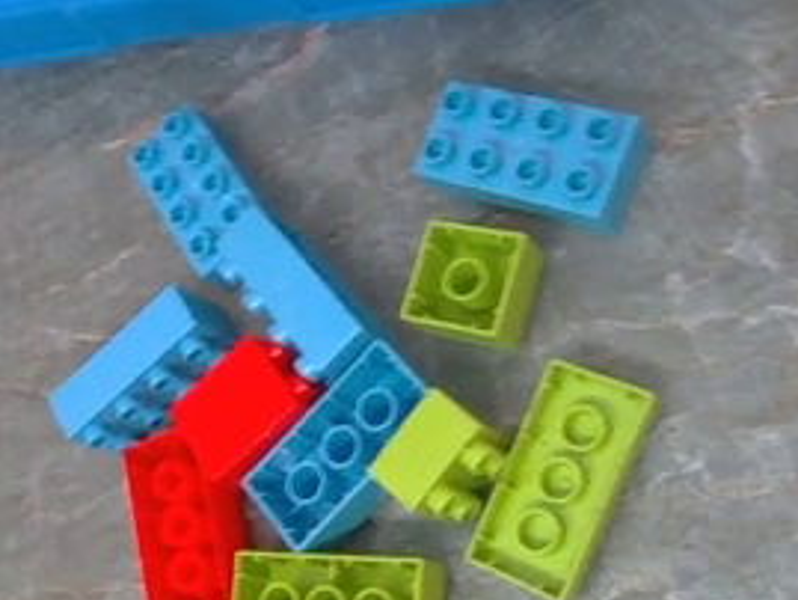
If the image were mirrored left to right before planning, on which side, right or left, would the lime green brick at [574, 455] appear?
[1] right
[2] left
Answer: [2]
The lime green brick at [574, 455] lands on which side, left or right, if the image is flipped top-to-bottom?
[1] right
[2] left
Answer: [1]
